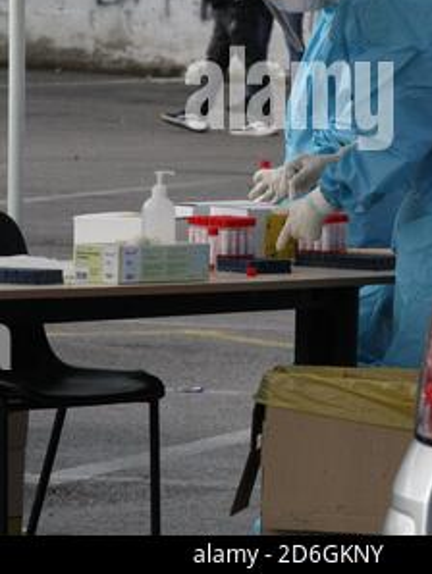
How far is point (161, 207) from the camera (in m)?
12.728
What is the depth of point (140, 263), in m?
12.169
